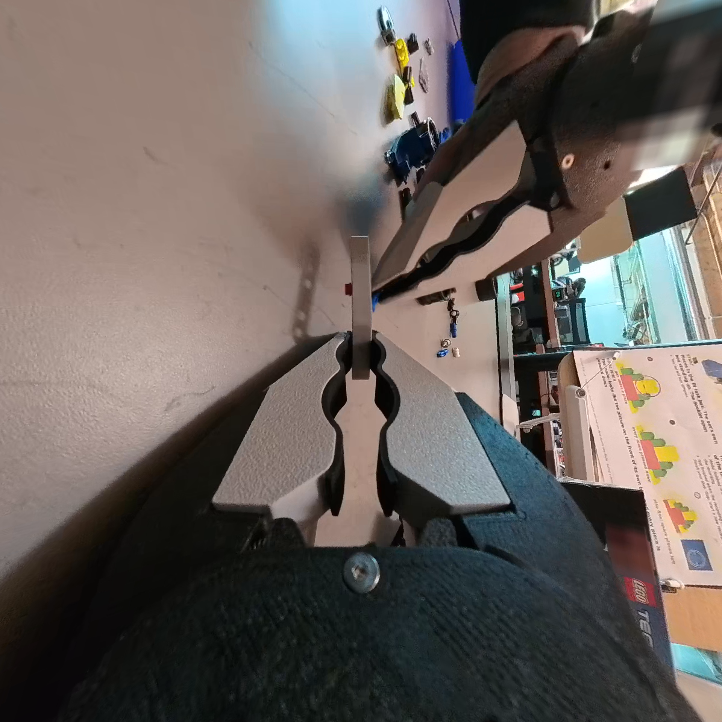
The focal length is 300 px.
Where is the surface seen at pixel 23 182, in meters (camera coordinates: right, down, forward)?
(-0.073, -0.039, 0.066)

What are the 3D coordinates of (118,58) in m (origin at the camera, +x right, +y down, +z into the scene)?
(-0.067, -0.083, 0.083)

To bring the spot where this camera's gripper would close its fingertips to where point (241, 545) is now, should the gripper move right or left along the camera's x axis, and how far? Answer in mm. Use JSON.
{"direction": "left", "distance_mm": 22}

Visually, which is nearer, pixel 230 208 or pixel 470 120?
pixel 230 208

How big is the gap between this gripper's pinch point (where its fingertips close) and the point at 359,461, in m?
0.067

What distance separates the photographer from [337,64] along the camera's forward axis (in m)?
0.177

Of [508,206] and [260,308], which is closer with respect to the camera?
[260,308]

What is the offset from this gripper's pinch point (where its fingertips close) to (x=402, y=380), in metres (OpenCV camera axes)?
(0.014, 0.021, -0.054)

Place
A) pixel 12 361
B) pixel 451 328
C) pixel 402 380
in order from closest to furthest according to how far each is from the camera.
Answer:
pixel 12 361 → pixel 402 380 → pixel 451 328

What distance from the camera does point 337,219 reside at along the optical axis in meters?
0.162

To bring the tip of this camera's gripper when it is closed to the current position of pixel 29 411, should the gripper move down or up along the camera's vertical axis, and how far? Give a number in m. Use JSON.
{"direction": "down", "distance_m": 0.025}

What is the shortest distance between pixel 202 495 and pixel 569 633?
0.224 ft

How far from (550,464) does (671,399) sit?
47.63 inches

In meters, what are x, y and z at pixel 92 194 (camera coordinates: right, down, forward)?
(-0.067, -0.042, 0.076)

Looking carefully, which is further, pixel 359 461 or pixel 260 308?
pixel 359 461

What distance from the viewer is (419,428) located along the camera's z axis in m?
0.082

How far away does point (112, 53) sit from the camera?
0.082m

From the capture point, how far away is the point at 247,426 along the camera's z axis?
0.267 ft

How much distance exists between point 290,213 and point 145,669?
14.1 cm

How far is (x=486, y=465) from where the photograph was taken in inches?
2.82

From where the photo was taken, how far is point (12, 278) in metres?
0.063

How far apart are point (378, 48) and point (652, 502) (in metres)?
0.548

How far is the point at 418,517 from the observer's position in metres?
0.070

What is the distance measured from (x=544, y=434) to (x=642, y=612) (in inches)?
55.22

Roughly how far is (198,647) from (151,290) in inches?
3.22

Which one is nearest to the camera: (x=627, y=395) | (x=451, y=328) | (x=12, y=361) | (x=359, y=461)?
(x=12, y=361)

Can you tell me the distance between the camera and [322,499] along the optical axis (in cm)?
7.2
